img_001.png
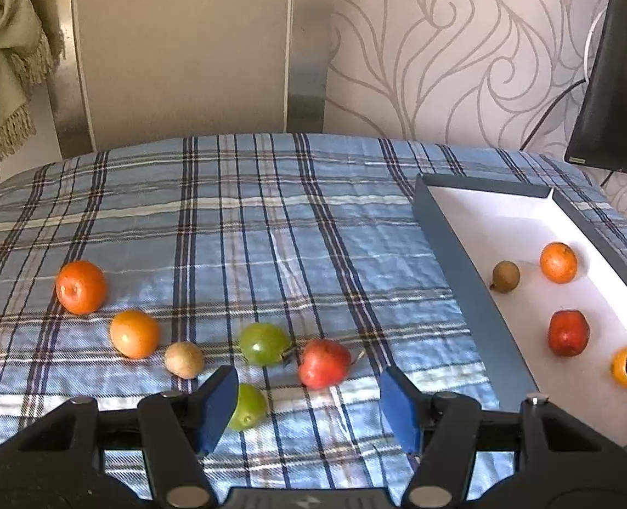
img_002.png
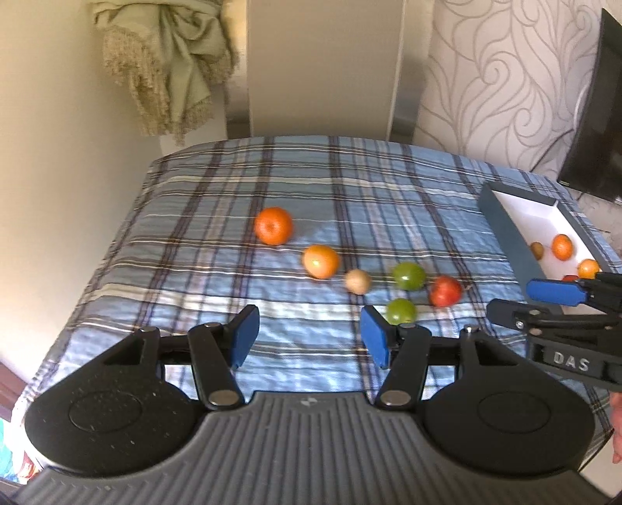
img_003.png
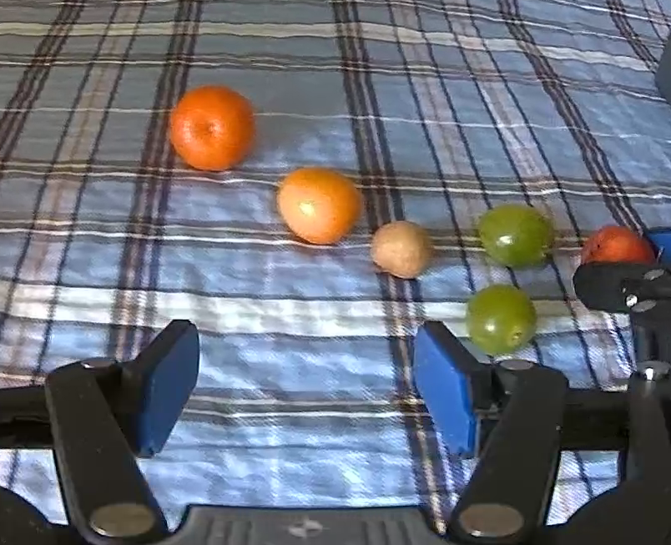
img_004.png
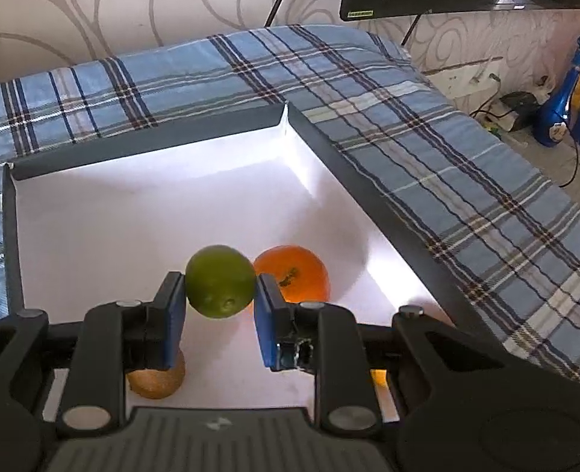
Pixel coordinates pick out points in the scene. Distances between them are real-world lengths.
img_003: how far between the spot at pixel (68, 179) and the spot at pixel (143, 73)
94 mm.

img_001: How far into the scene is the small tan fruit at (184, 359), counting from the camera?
226 mm.

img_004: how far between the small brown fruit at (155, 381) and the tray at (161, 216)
104 mm.

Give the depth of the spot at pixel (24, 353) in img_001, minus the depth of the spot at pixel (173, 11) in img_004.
-229 mm.

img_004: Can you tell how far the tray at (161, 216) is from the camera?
239 mm.

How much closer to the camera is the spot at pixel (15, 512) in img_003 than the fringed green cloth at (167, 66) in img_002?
277 mm.

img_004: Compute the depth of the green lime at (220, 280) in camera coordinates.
145 mm.

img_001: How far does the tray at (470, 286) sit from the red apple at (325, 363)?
122 mm.

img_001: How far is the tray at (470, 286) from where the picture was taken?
274 mm.

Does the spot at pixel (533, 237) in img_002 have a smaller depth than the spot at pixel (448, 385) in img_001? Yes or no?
No.

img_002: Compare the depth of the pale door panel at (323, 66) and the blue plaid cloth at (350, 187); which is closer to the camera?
The blue plaid cloth.

